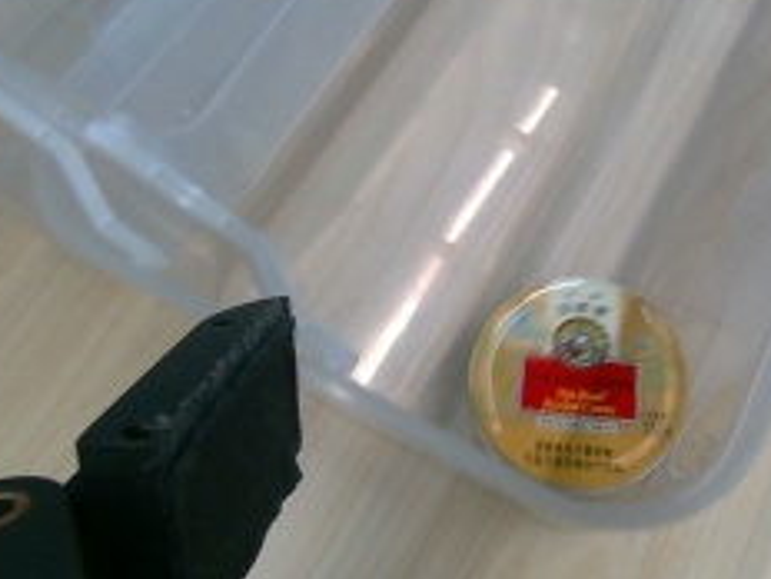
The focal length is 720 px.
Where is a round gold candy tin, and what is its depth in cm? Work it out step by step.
Position in the image: (579, 384)
Edges: (470, 386), (686, 386)
Apparent span = 686 - 470 = 216 px
Actual span ≈ 7.0 cm
Distance = focal length * actual span / apparent span = 720 * 7.0 / 216 = 23.3 cm
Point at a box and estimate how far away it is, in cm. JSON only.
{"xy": [390, 108], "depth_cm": 30.4}
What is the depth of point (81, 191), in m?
0.171
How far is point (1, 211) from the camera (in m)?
0.292
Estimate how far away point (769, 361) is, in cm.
25.9
